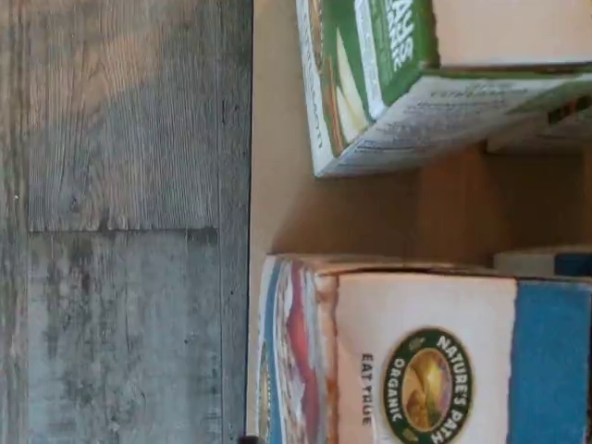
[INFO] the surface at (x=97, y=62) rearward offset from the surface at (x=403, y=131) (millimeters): 214
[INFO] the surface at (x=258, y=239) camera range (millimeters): 327
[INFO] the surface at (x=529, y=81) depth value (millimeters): 137
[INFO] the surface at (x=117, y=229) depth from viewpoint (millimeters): 398
